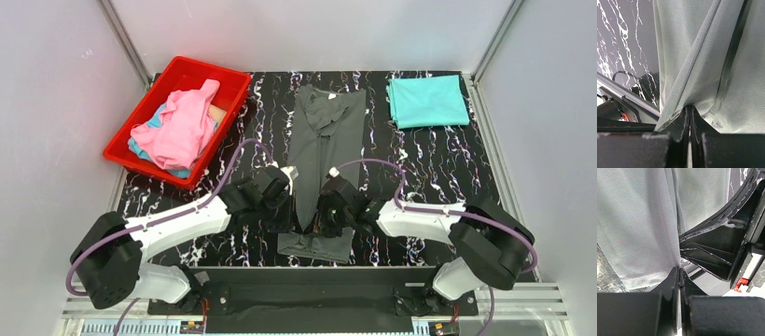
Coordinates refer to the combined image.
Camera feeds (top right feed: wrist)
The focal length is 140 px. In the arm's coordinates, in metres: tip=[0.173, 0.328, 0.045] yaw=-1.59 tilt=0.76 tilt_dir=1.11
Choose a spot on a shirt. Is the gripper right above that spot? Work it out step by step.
Shirt: pixel (763, 55)
Going straight down, the gripper lands at: (708, 94)
Error right in the picture ≈ 0.049 m
Error up in the picture ≈ 0.059 m
Picture right, in the arm's axes = (cos(yaw), sin(yaw)) = (cos(-1.59), sin(-1.59)) = (-0.019, -1.000)
Picture up, in the arm's axes = (-sin(yaw), cos(yaw)) = (1.000, -0.019)
Move = error right * picture right + error up * picture up = 0.049 * (-0.019, -1.000) + 0.059 * (1.000, -0.019) = (0.058, -0.050) m
Goal = tip + move = (0.173, 0.328) + (0.058, -0.050) = (0.231, 0.278) m
Distance to move = sqrt(0.058^2 + (-0.050)^2) = 0.077 m
Lined up (within 0.02 m)? 0.077 >= 0.02, so no
